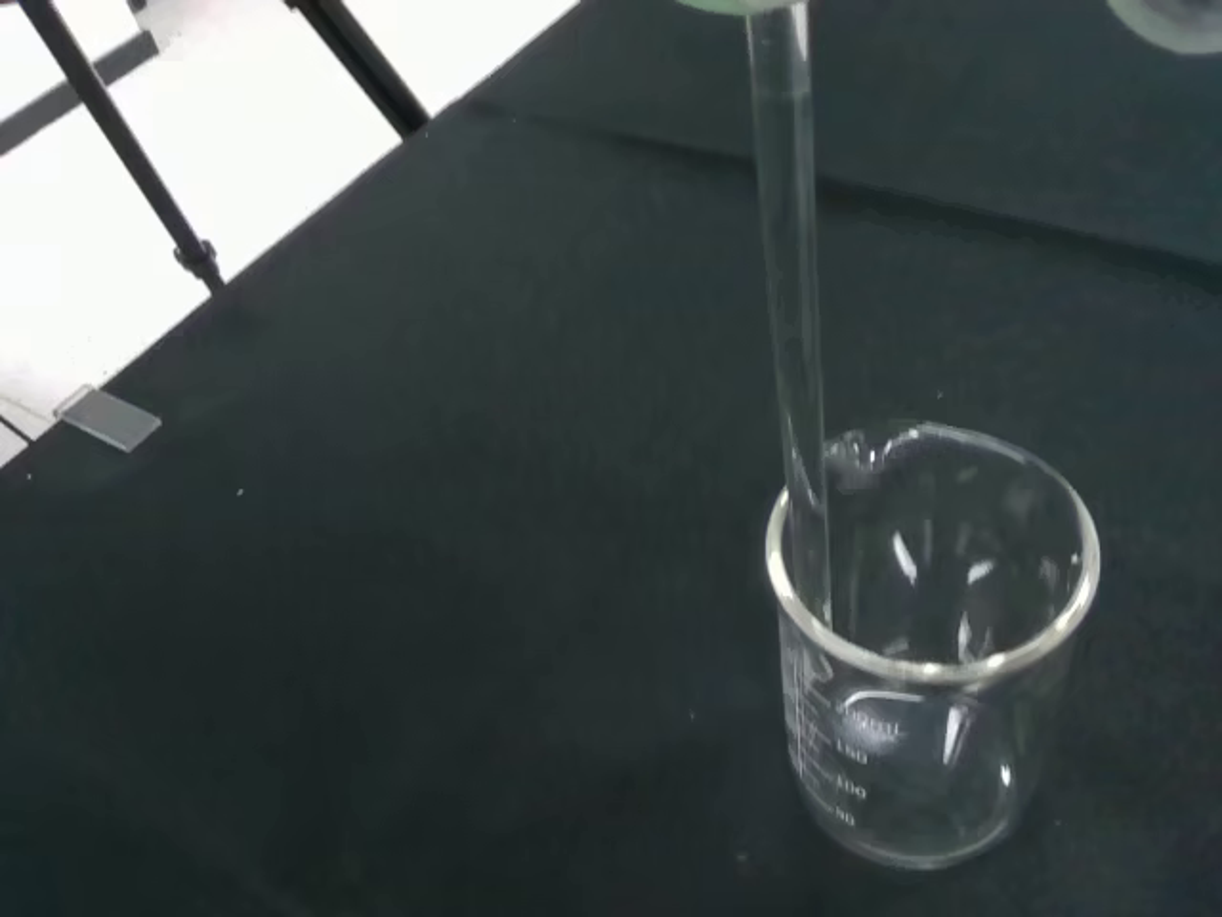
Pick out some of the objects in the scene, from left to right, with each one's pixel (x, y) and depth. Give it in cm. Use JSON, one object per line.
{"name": "black metal tripod", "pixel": [195, 255], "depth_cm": 108.4}
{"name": "black metal tripod", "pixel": [365, 56], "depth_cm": 58.9}
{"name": "clear glass beaker", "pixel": [921, 702], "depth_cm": 23.4}

